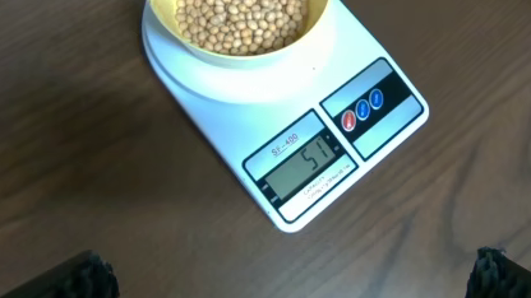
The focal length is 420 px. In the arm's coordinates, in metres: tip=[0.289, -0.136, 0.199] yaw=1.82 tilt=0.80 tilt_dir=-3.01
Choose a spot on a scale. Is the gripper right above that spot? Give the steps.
Scale: pixel (301, 119)
Where the gripper would land: (259, 278)
Offset right in the picture ~ 0.026 m
Offset up in the picture ~ 0.110 m
Picture right, in the arm's axes = (cos(yaw), sin(yaw)) = (cos(1.82), sin(1.82)) = (-0.247, 0.969)
Picture up, in the arm's axes = (-sin(yaw), cos(yaw)) = (-0.969, -0.247)
Move = offset right * picture right + offset up * picture up = 0.026 * (-0.247, 0.969) + 0.110 * (-0.969, -0.247) = (-0.113, -0.002) m
Goal = tip + move = (0.289, -0.136) + (-0.113, -0.002) = (0.176, -0.138) m
Distance to move = sqrt((-0.113)**2 + (-0.002)**2) = 0.113 m
Lined up (within 0.02 m)? 0.113 >= 0.02, so no
